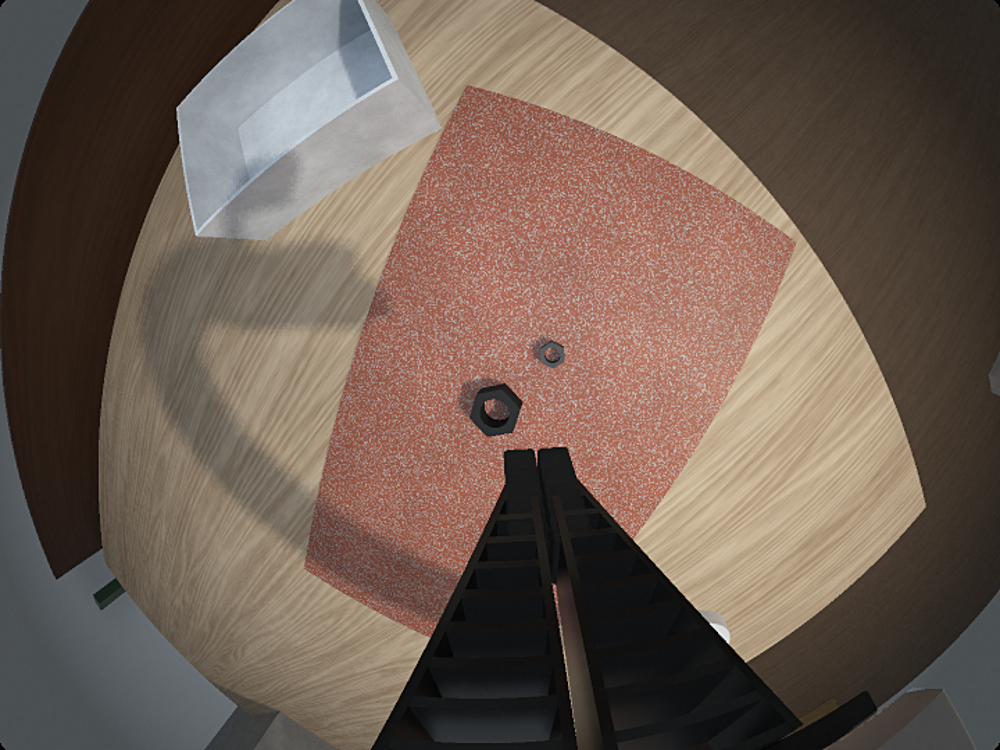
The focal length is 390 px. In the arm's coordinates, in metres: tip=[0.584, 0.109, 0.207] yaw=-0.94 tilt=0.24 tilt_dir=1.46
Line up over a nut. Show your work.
Nut: at (545, 359)
Going straight down, the gripper lands at: (553, 366)
Gap right in the picture ~ -0.005 m
Gap up in the picture ~ 0.007 m
Picture right, in the arm's axes = (cos(yaw), sin(yaw)) = (cos(-0.94), sin(-0.94)) = (0.590, -0.808)
Picture up, in the arm's axes = (-sin(yaw), cos(yaw)) = (0.808, 0.590)
Move = gap right * picture right + gap up * picture up = -0.005 * (0.590, -0.808) + 0.007 * (0.808, 0.590) = (0.003, 0.008) m
Target = tip + move = (0.584, 0.109) + (0.003, 0.008) = (0.587, 0.117) m
Distance to move = sqrt(0.003**2 + 0.008**2) = 0.009 m
Lined up before moving (within 0.02 m)? 0.009 < 0.02, so yes
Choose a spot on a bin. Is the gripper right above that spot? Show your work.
Bin: at (288, 103)
Going straight down, the gripper lands at: (553, 366)
Gap right in the picture ~ -0.220 m
Gap up in the picture ~ 0.247 m
Picture right, in the arm's axes = (cos(yaw), sin(yaw)) = (cos(-0.94), sin(-0.94)) = (0.590, -0.808)
Picture up, in the arm's axes = (-sin(yaw), cos(yaw)) = (0.808, 0.590)
Move = gap right * picture right + gap up * picture up = -0.220 * (0.590, -0.808) + 0.247 * (0.808, 0.590) = (0.070, 0.323) m
Target = tip + move = (0.584, 0.109) + (0.070, 0.323) = (0.654, 0.432) m
Distance to move = sqrt(0.070**2 + 0.323**2) = 0.330 m
Lined up (within 0.02 m)? 0.330 >= 0.02, so no
